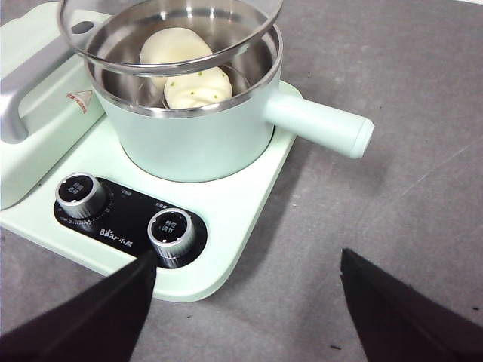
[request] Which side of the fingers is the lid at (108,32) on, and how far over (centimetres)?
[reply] 11.9 centimetres left
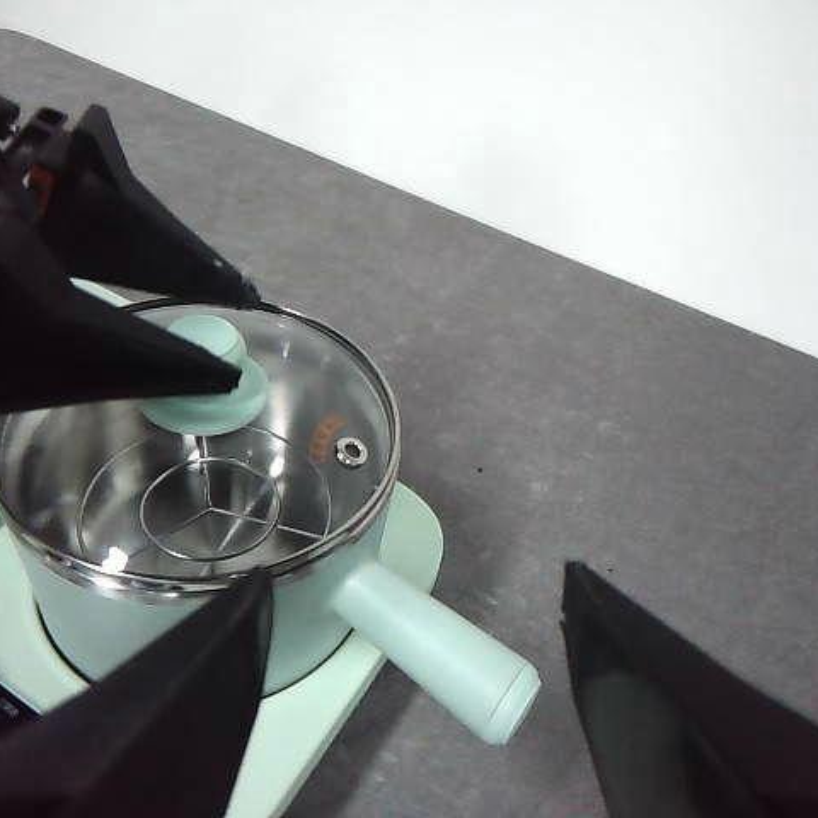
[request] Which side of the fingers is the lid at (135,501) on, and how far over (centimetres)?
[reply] 11.6 centimetres left
